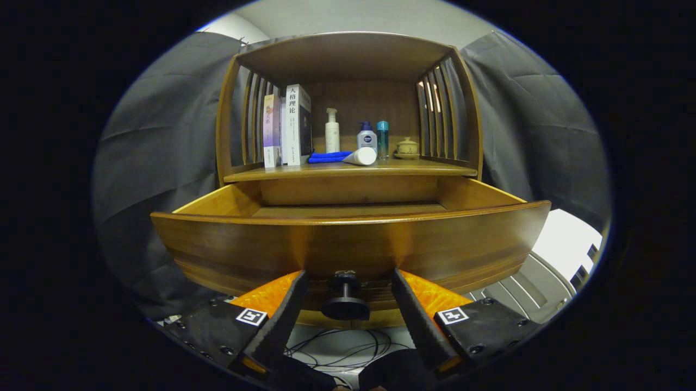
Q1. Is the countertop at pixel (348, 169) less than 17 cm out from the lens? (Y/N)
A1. N

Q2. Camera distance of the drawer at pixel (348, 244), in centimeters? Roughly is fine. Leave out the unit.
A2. 13

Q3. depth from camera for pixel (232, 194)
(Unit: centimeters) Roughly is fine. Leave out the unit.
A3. 31

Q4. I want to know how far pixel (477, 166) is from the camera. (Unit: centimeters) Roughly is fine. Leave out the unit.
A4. 30

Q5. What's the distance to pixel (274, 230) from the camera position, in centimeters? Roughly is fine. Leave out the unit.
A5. 12

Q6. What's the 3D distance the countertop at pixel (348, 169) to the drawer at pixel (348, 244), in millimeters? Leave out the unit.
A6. 202

